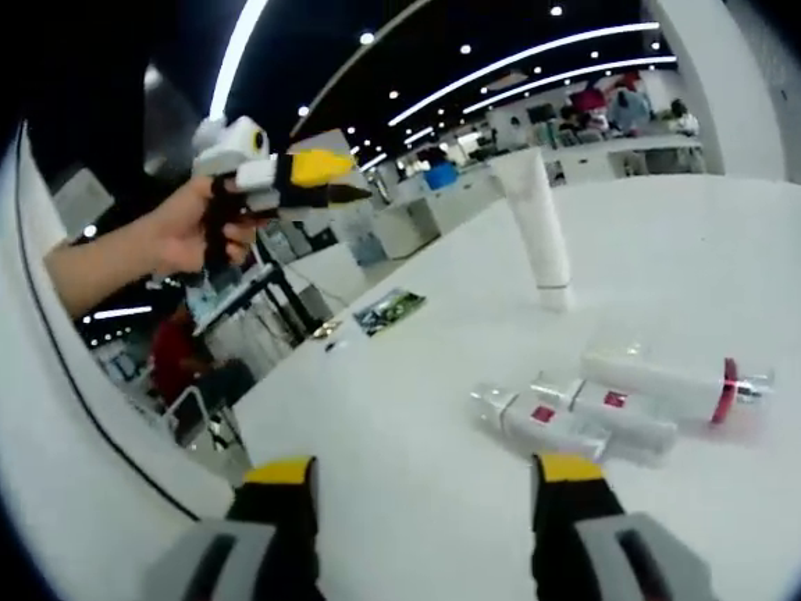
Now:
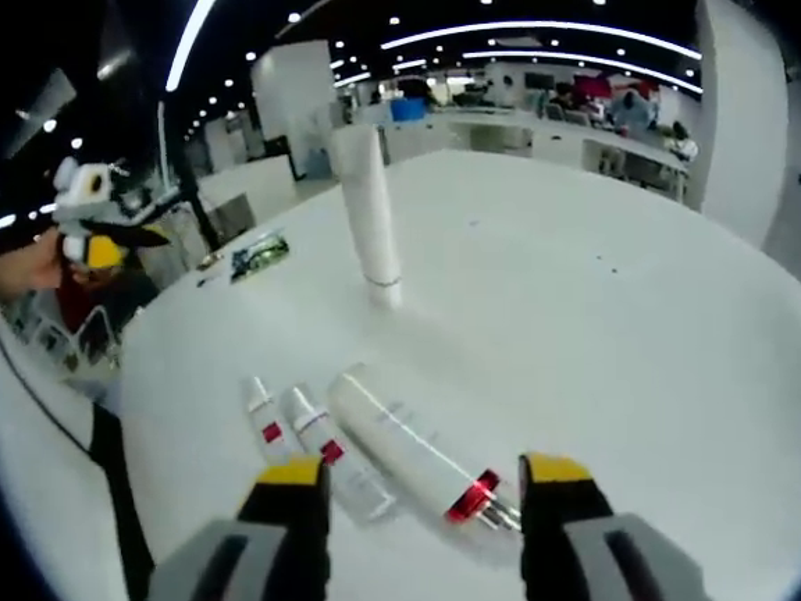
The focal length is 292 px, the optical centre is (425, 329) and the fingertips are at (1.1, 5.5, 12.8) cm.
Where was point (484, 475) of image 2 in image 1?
[725, 363]
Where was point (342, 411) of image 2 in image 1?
[603, 369]
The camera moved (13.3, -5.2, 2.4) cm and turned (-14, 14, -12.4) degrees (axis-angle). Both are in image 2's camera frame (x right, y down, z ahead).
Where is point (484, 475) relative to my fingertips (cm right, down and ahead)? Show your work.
In image 1: (725, 363)
Lens distortion: too large to triangulate
Estimated depth: about 14.4 cm
Right of the camera: about 3.3 cm
Down from the camera: about 8.0 cm
Offset = (right, down, depth) - fingertips = (3.3, 8.0, 14.4) - (1.1, 5.5, 12.8) = (2.2, 2.5, 1.6) cm
Between the fingers? no
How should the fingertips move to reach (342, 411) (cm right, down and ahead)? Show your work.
In image 1: (603, 369)
Lens distortion: too large to triangulate
Estimated depth: about 18.5 cm
Right of the camera: about -5.5 cm
Down from the camera: about 5.5 cm
Offset = (right, down, depth) - fingertips = (-5.5, 5.5, 18.5) - (1.1, 5.5, 12.8) = (-6.6, 0.0, 5.7) cm
Between the fingers? no
